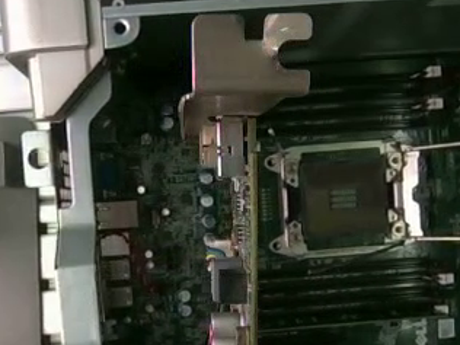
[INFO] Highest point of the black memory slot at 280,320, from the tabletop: 2.2 cm
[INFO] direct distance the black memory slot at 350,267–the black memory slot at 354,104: 10.9 cm
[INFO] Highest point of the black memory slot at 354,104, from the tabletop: 1.9 cm
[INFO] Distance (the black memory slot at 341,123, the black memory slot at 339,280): 10.6 cm
